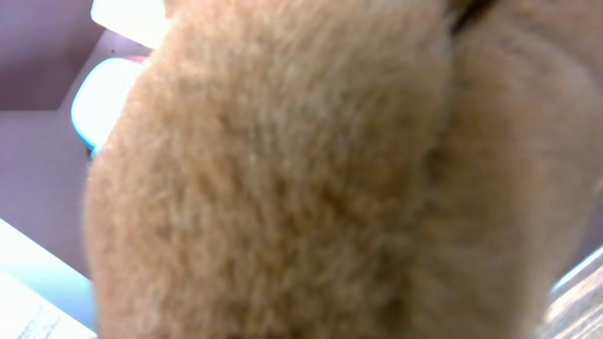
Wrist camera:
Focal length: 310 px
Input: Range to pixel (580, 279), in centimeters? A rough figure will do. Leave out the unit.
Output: 18
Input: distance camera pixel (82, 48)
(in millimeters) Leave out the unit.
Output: 163
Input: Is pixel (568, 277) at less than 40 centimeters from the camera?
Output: yes
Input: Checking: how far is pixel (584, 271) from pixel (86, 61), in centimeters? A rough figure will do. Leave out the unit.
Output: 31
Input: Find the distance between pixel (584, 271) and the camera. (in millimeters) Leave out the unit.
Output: 178
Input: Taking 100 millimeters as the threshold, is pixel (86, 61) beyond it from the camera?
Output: yes
